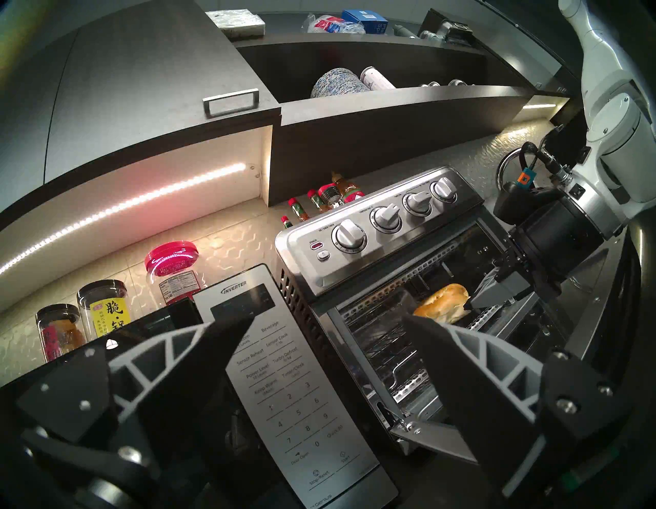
Input: Estimate how far from the lens point column 196, row 401 is. Give it in centimetres.
Output: 7.2 cm.
Input: How far is point column 239, row 393 from where the picture was taken (centimetres)?
Output: 22.5 cm.
Input: Tell me how far it is between point column 170, row 426 and point column 188, row 446. Give it in centimetres.
Output: 20.2 cm.
Input: How much distance separates the camera from point column 395, row 420 (centimetres)?
Output: 25.6 cm.
Input: What is the distance between the camera and point column 170, row 426 (centimetres)?
Output: 6.0 cm.
Input: Point column 334, row 476: how much farther than point column 504, row 362 (centimetres)?
Output: 14.3 cm.
Input: In this picture, how far from the camera is point column 188, row 446 (centimetres)?
Output: 19.3 cm.
